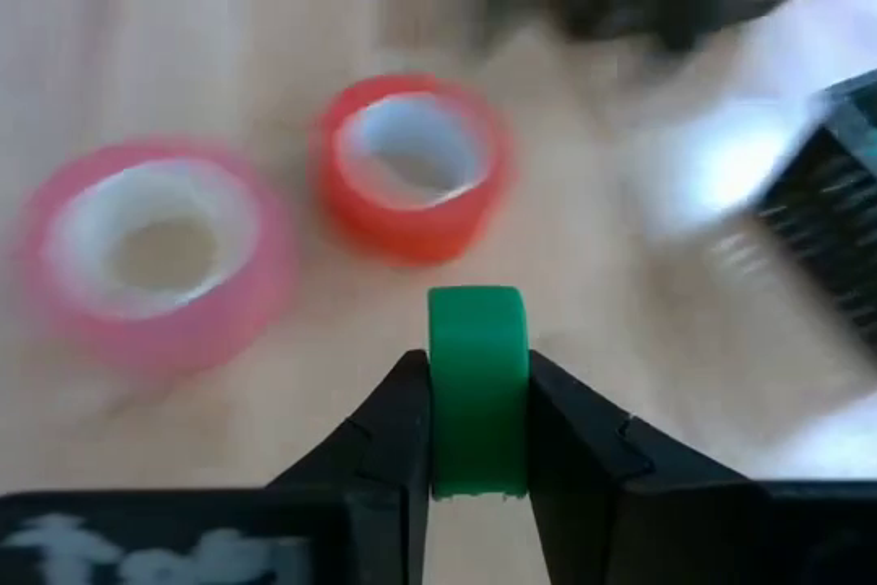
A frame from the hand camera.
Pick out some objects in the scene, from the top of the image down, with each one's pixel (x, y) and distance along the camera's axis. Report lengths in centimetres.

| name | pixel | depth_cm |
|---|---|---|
| red tape roll | [413, 168] | 19.2 |
| pink tape roll | [77, 218] | 13.3 |

